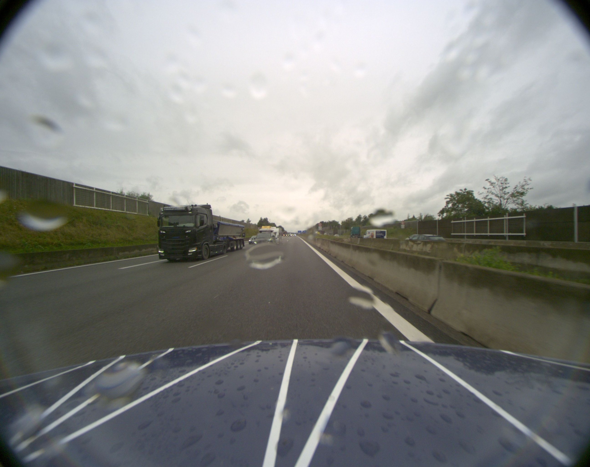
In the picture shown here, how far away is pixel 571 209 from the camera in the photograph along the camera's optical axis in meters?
19.1

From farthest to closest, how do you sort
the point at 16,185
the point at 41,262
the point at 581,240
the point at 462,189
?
the point at 462,189
the point at 581,240
the point at 16,185
the point at 41,262

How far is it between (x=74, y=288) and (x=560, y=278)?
622 inches

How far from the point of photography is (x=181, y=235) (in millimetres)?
12802

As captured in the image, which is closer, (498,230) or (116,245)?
(116,245)

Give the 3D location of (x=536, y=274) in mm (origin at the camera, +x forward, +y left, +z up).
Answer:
(6845, -7944, -1279)

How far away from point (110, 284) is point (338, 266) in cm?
941

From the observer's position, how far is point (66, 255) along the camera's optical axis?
41.3 ft

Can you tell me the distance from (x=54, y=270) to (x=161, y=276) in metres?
8.18

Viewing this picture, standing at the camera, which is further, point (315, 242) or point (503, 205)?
point (503, 205)

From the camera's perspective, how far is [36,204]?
56.8 ft

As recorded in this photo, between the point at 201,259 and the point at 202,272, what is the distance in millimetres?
4073

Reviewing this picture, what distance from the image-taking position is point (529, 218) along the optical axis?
884 inches

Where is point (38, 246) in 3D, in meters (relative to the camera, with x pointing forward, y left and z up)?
(13.67, 17.02, -0.68)

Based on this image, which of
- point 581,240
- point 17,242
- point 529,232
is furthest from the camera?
point 529,232

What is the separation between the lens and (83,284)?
792cm

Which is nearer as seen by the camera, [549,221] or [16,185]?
[16,185]

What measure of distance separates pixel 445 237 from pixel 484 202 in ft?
58.9

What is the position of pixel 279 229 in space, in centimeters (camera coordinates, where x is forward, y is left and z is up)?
(2799, 224, 84)

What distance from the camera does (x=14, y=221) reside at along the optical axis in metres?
14.0

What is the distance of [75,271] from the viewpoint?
11.1 metres

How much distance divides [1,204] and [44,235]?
3.78m

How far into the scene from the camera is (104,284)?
7799mm
